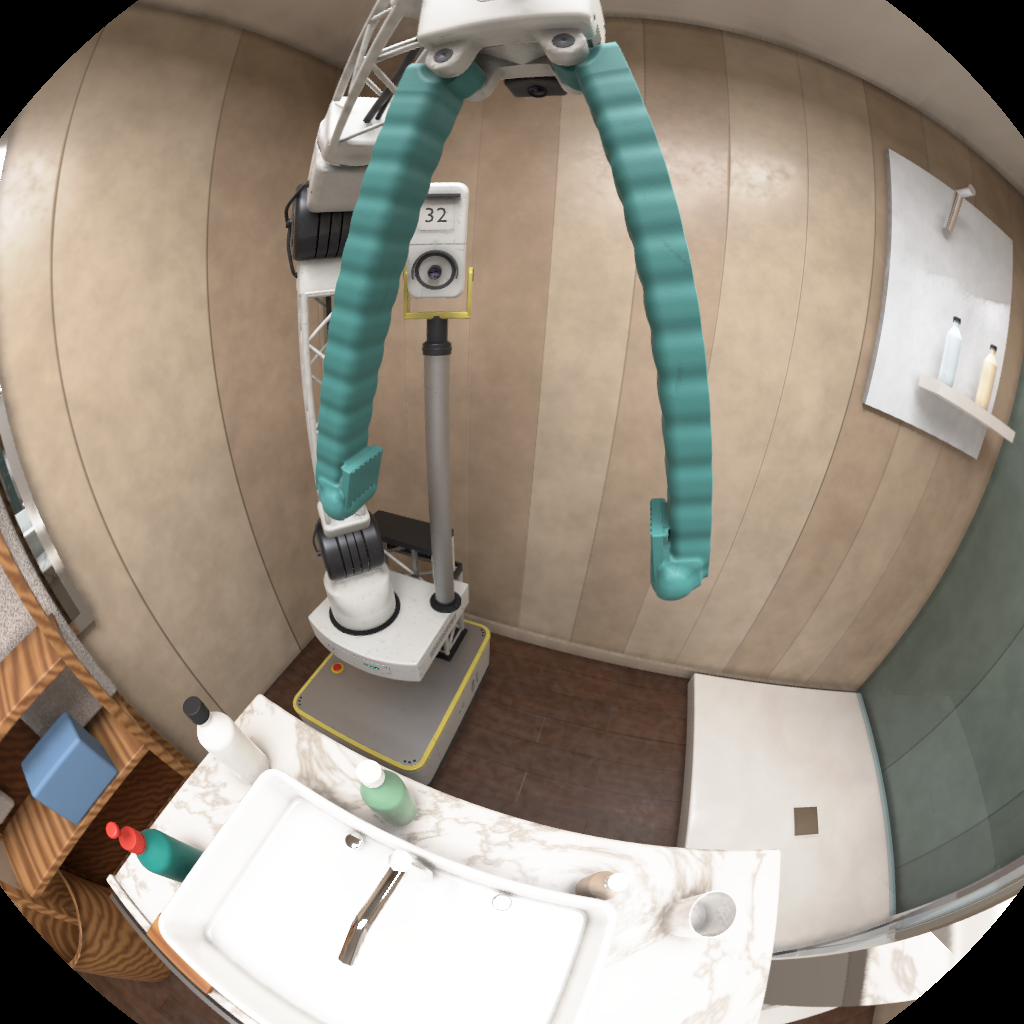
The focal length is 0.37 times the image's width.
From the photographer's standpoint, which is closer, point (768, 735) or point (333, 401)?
point (333, 401)

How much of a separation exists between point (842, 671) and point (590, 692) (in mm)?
1308

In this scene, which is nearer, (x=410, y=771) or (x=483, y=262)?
(x=410, y=771)

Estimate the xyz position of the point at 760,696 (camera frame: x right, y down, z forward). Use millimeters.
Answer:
(1109, 823, 1315)

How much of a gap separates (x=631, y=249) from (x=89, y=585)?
1.776 metres

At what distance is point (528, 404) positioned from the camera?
120.1 centimetres

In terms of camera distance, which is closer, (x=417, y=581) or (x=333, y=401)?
(x=333, y=401)

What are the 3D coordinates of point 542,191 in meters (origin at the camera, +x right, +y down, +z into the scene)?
(0.090, -0.942, 0.844)

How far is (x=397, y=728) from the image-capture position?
1.025m

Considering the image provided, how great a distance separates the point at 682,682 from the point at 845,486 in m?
1.098

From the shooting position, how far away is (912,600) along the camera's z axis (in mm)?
982

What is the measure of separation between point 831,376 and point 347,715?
1853mm

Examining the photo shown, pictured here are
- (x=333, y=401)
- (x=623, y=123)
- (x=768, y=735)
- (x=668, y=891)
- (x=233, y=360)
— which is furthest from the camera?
(x=768, y=735)

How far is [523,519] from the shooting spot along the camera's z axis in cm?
142.1

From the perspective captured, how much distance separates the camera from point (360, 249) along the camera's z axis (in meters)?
0.143

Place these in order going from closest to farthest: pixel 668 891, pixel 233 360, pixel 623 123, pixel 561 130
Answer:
pixel 623 123 < pixel 668 891 < pixel 561 130 < pixel 233 360

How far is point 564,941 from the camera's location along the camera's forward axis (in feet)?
0.852

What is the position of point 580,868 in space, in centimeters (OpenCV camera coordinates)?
(9.6, 49.8, 36.3)

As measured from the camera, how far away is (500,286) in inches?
40.74

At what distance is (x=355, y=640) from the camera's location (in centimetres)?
88.8

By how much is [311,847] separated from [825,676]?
2093mm

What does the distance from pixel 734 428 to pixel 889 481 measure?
66.8 centimetres

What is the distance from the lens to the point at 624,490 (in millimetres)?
1238
